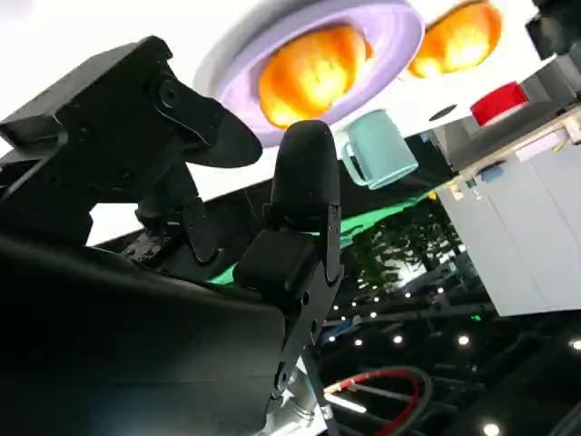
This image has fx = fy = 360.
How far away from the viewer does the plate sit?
30.2 cm
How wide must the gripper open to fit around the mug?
9.5 cm
